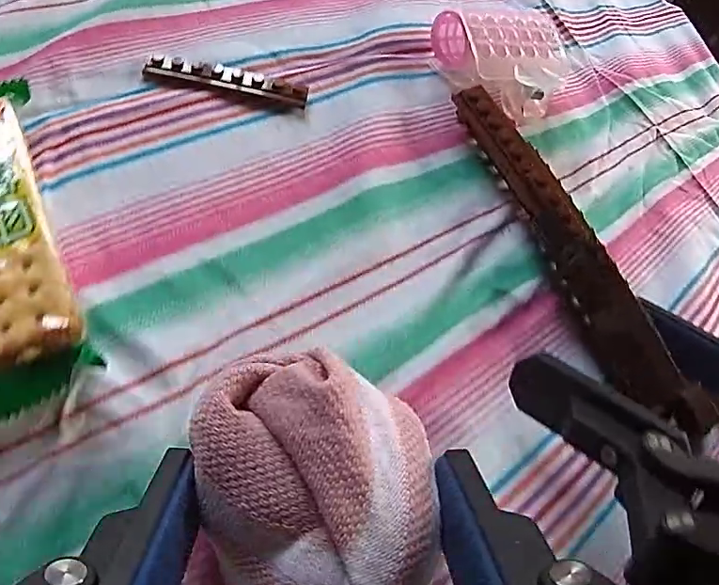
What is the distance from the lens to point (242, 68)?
207 mm

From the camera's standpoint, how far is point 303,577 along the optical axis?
0.099m

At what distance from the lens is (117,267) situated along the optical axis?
0.153 m

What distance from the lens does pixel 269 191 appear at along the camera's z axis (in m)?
0.183

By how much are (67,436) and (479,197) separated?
6.37 inches

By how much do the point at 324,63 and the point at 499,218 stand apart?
0.095 m

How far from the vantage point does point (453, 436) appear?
158 mm

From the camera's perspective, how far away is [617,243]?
226mm

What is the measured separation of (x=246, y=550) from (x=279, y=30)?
20.5 centimetres

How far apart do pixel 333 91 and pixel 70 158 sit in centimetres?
10.3

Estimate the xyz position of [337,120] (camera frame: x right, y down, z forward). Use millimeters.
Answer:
(-7, -64, 209)

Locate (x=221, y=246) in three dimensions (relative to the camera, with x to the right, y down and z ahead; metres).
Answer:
(-0.041, -0.014, 0.167)

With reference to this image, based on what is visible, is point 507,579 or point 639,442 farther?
point 639,442

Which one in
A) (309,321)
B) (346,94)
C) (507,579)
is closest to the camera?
(507,579)

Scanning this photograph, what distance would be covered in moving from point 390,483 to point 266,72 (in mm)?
168

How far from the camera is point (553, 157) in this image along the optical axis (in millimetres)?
242

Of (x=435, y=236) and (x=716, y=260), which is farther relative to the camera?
(x=716, y=260)

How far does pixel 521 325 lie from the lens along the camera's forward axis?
7.31 inches

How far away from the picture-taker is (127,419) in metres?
0.132

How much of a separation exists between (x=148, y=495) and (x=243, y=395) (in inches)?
1.18

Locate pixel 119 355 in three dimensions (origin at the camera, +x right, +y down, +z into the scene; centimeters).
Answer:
(-6.2, 1.6, 14.0)

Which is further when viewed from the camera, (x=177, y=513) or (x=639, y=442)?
(x=639, y=442)

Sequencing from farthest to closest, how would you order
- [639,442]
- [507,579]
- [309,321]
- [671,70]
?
1. [671,70]
2. [309,321]
3. [639,442]
4. [507,579]
